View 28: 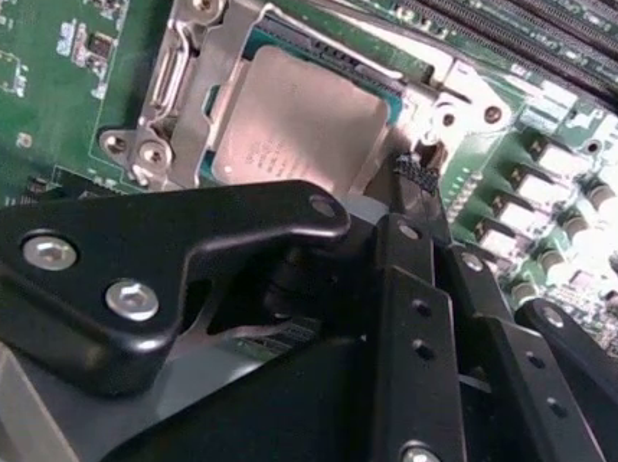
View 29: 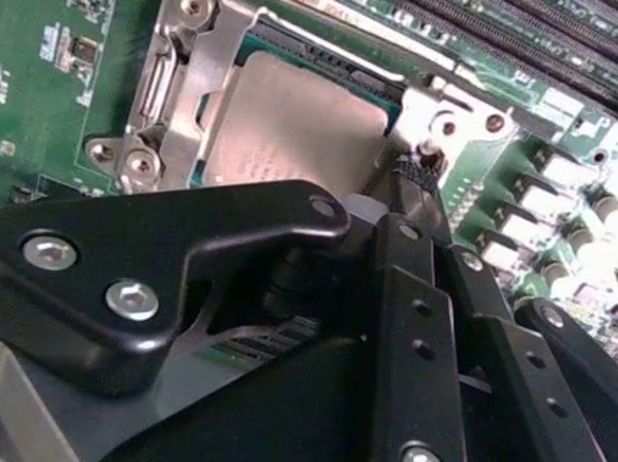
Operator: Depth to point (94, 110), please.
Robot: The camera is separated from point (94, 110) by 0.160 m.
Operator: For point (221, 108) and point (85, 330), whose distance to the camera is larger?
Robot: Depth comparison of point (221, 108) and point (85, 330): the farther is point (221, 108).
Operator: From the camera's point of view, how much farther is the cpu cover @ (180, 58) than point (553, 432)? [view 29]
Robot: Along the optical axis, the cpu cover @ (180, 58) is offset behind point (553, 432) by 0.070 m.
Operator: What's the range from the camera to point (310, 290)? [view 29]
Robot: The range from the camera to point (310, 290) is 0.109 m.
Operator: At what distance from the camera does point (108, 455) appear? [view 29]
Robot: Measured from the camera, point (108, 455) is 0.063 m away.
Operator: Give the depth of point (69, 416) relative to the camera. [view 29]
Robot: As far as I can tell, point (69, 416) is 0.068 m from the camera.
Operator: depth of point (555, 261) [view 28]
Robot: Seen from the camera, point (555, 261) lies at a depth of 0.173 m.
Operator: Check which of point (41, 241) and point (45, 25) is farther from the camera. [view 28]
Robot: Looking at point (41, 241) and point (45, 25), the one further back is point (45, 25).
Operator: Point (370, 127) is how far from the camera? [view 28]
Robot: The camera sees point (370, 127) at a depth of 0.154 m.
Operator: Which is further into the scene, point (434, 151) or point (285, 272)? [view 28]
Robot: Of point (434, 151) and point (285, 272), the camera is farther from point (434, 151).
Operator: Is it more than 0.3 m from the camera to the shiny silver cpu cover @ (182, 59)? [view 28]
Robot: no
